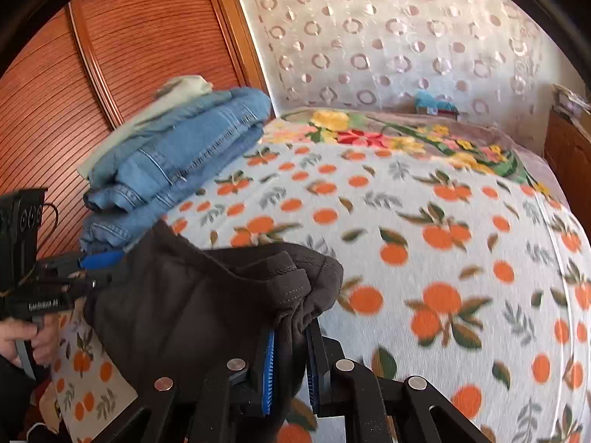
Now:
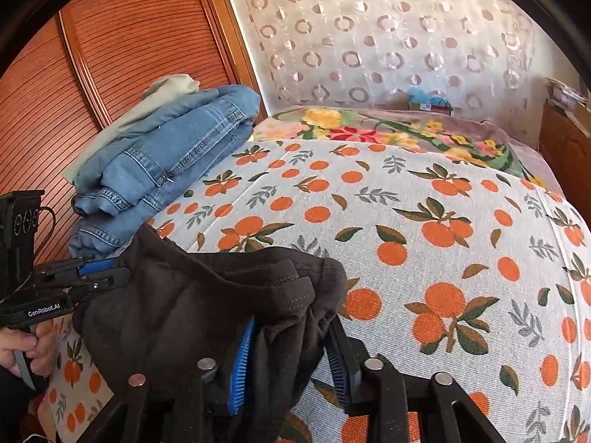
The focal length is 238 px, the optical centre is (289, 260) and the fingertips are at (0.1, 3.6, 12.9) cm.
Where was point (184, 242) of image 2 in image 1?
[198, 239]
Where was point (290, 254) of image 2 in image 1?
[294, 249]
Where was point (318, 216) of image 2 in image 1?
[326, 217]
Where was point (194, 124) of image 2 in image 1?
[208, 125]
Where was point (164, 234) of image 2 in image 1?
[177, 231]
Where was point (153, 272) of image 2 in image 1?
[168, 267]
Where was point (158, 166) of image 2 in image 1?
[173, 165]
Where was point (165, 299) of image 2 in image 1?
[179, 294]
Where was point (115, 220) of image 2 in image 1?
[129, 215]
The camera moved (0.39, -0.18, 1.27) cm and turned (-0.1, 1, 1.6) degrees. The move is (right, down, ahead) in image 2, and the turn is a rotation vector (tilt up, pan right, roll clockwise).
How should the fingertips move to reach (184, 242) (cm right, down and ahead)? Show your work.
Match in image 1: (198, 239)
Lens distortion: small
With the camera's turn undone = (198, 239) rotated by (0.1, -1, -1.6) degrees = (193, 241)
Parallax in x = 193 - 184 = 9 px, too small to triangulate
Depth ≈ 21.7 cm
Right of the camera ≈ -10.3 cm
Down from the camera ≈ -1.8 cm
From the fingertips = (right, down, depth) - fingertips = (-10.3, -1.8, 21.7) - (0.1, 3.6, 12.9) = (-10.4, -5.4, 8.8) cm
Would closing now pinch that exact spot? no
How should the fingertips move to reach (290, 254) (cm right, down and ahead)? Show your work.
Match in image 1: (294, 249)
Lens distortion: small
With the camera's turn undone = (294, 249) rotated by (0.1, -1, -1.6) degrees = (290, 249)
Parallax in y = 249 - 254 = -5 px, too small to triangulate
Depth ≈ 14.5 cm
Right of the camera = (x - centre x) · depth / focal length = (290 - 289) · 14.5 / 238 = 0.1 cm
Down from the camera = (y - centre y) · depth / focal length = (254 - 260) · 14.5 / 238 = -0.4 cm
From the fingertips = (right, down, depth) - fingertips = (0.1, -0.4, 14.5) - (0.1, 3.6, 12.9) = (0.0, -4.0, 1.6) cm
Would closing now pinch that exact spot? no
